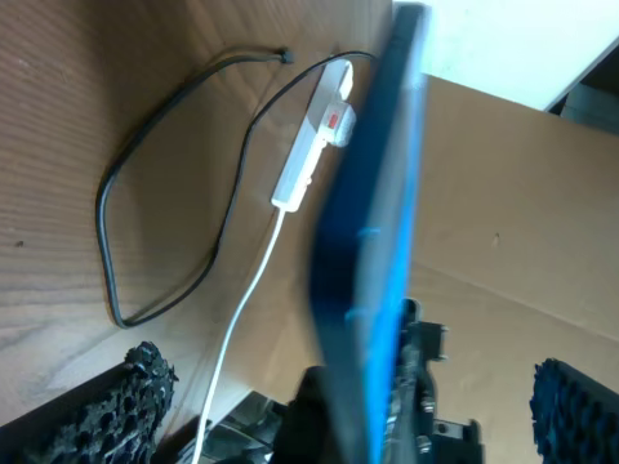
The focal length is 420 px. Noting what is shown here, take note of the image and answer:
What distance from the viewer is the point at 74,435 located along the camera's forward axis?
72mm

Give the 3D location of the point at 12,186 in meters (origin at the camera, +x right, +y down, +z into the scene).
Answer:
(-0.131, -0.020, 0.198)

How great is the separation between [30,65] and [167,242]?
17.9 centimetres

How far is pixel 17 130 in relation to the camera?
0.621ft

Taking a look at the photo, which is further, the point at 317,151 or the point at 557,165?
the point at 557,165

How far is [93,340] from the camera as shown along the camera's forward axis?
0.30 m

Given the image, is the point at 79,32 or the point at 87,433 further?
the point at 79,32

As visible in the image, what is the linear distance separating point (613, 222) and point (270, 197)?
730mm

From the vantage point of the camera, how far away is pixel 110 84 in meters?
0.23

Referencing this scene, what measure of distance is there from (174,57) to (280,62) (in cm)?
16.3

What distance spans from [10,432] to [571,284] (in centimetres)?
96.2

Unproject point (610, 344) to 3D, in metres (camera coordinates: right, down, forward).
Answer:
(0.620, 0.233, 0.797)

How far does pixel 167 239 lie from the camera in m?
0.34

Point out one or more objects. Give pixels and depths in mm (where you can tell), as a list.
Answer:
- phone [369,221]
- table [111,221]: 270 mm

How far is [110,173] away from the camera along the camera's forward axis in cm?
25.0

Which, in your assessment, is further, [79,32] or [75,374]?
[75,374]

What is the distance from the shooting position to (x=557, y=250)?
0.83 meters

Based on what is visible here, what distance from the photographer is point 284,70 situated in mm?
421
